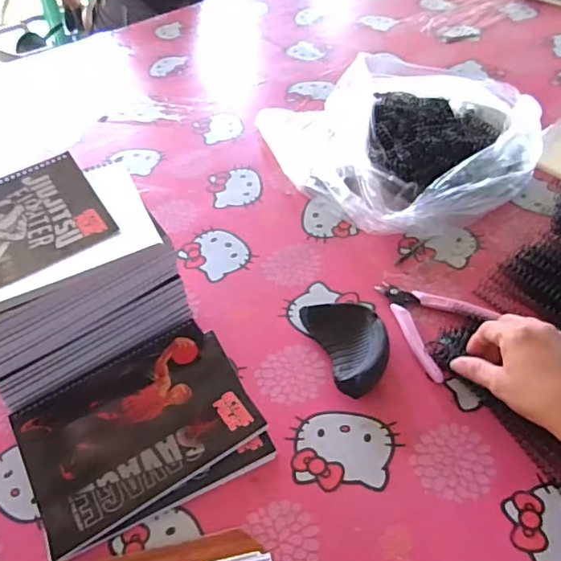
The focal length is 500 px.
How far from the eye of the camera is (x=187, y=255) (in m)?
0.600

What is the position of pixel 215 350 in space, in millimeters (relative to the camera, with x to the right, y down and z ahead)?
(-65, 70, 496)

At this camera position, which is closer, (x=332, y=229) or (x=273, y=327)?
(x=273, y=327)

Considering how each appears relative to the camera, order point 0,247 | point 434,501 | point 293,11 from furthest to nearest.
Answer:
1. point 293,11
2. point 0,247
3. point 434,501

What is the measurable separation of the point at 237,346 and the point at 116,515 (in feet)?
0.622

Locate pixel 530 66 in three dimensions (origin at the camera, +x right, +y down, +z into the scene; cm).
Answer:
(40.5, -34.8, 85.0)

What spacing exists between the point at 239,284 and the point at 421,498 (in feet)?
0.928

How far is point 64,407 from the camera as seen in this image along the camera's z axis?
0.465m

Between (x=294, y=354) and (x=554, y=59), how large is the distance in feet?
2.332

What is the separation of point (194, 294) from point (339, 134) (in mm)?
310

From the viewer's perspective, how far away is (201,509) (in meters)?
0.409

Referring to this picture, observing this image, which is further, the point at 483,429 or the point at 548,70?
the point at 548,70

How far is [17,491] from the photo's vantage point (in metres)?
0.422

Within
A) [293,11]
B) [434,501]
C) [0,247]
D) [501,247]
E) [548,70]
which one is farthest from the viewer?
[293,11]

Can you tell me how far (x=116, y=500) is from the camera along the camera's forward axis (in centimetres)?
40.6

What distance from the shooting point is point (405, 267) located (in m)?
0.570

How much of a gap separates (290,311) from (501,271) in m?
0.223

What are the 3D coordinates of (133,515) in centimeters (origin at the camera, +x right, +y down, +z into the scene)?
(-12.1, 19.3, 40.4)

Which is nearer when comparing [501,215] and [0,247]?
[0,247]

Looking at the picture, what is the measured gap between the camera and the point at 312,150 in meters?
0.691

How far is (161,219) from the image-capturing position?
0.641 m

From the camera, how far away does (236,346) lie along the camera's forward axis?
512 mm

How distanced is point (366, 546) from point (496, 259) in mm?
337
